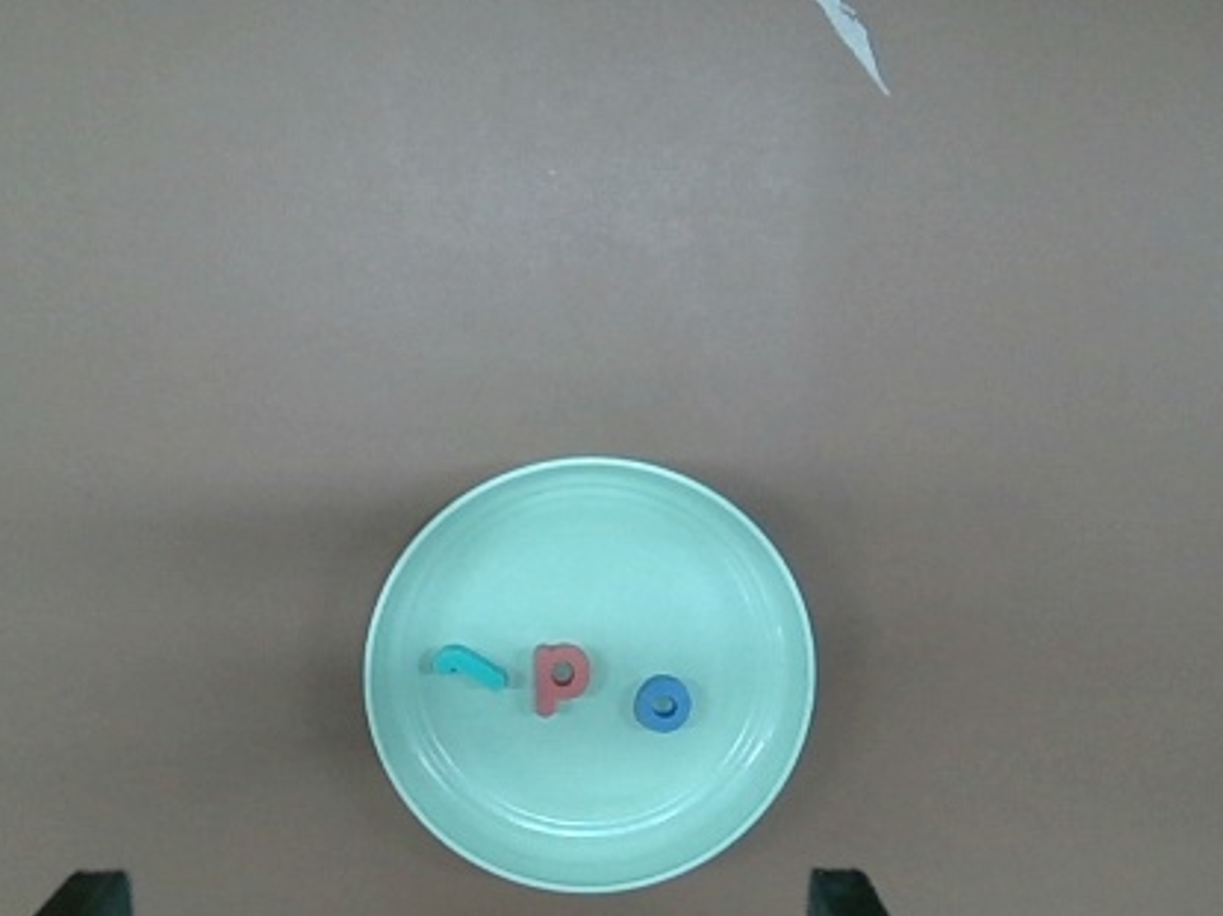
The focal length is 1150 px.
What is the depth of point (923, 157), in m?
0.50
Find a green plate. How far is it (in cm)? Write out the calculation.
Pixel: (617, 561)
Edges: (366, 675), (811, 675)
Span in pixels = 811 - 366 = 445 px
Real span ~ 19.6 cm
Distance from the camera = focal length * real span / span in pixels = 1150 * 19.6 / 445 = 50.7 cm
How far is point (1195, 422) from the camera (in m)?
0.52
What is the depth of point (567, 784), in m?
0.52
